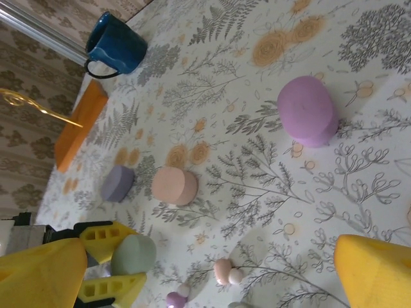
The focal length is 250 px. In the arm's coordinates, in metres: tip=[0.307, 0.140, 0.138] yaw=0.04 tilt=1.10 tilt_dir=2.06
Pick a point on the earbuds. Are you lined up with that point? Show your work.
Earbuds: pixel (222, 269)
Spot straight below the gripper: (325, 264)
Gap right in the picture ≈ -0.082 m
Gap up in the picture ≈ 0.000 m
Picture right, in the arm's axes = (cos(yaw), sin(yaw)) = (cos(0.04), sin(0.04)) = (0.999, 0.040)
Picture up, in the arm's axes = (-sin(yaw), cos(yaw)) = (-0.040, 0.999)
Move = gap right * picture right + gap up * picture up = -0.082 * (0.999, 0.040) + 0.000 * (-0.040, 0.999) = (-0.082, -0.003) m
Target = tip + move = (0.307, 0.140) + (-0.082, -0.003) = (0.225, 0.137) m
Distance to move = sqrt((-0.082)^2 + (-0.003)^2) = 0.082 m
Lined up (within 0.02 m)? 0.082 >= 0.02, so no
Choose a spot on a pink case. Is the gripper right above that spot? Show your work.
Pink case: pixel (174, 185)
Spot straight below the gripper: (325, 264)
Gap right in the picture ≈ -0.130 m
Gap up in the picture ≈ 0.086 m
Picture right, in the arm's axes = (cos(yaw), sin(yaw)) = (cos(0.04), sin(0.04)) = (0.999, 0.040)
Picture up, in the arm's axes = (-sin(yaw), cos(yaw)) = (-0.040, 0.999)
Move = gap right * picture right + gap up * picture up = -0.130 * (0.999, 0.040) + 0.086 * (-0.040, 0.999) = (-0.133, 0.081) m
Target = tip + move = (0.307, 0.140) + (-0.133, 0.081) = (0.174, 0.221) m
Distance to move = sqrt((-0.133)^2 + 0.081^2) = 0.156 m
Lined up (within 0.02 m)? 0.156 >= 0.02, so no
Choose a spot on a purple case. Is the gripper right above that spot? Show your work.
Purple case: pixel (307, 118)
Spot straight below the gripper: (325, 264)
Gap right in the picture ≈ 0.020 m (as if seen from straight overhead; perspective puts the point's pixel left of the landing spot)
Gap up in the picture ≈ 0.100 m
Picture right, in the arm's axes = (cos(yaw), sin(yaw)) = (cos(0.04), sin(0.04)) = (0.999, 0.040)
Picture up, in the arm's axes = (-sin(yaw), cos(yaw)) = (-0.040, 0.999)
Move = gap right * picture right + gap up * picture up = 0.020 * (0.999, 0.040) + 0.100 * (-0.040, 0.999) = (0.016, 0.101) m
Target = tip + move = (0.307, 0.140) + (0.016, 0.101) = (0.323, 0.241) m
Distance to move = sqrt(0.016^2 + 0.101^2) = 0.102 m
Lined up (within 0.02 m)? 0.102 >= 0.02, so no
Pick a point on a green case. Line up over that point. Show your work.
Green case: pixel (133, 255)
Spot straight below the gripper: (325, 264)
Gap right in the picture ≈ -0.166 m
Gap up in the picture ≈ 0.017 m
Picture right, in the arm's axes = (cos(yaw), sin(yaw)) = (cos(0.04), sin(0.04)) = (0.999, 0.040)
Picture up, in the arm's axes = (-sin(yaw), cos(yaw)) = (-0.040, 0.999)
Move = gap right * picture right + gap up * picture up = -0.166 * (0.999, 0.040) + 0.017 * (-0.040, 0.999) = (-0.167, 0.010) m
Target = tip + move = (0.307, 0.140) + (-0.167, 0.010) = (0.140, 0.150) m
Distance to move = sqrt((-0.167)^2 + 0.010^2) = 0.167 m
Lined up already (within 0.02 m)? 0.167 >= 0.02, so no
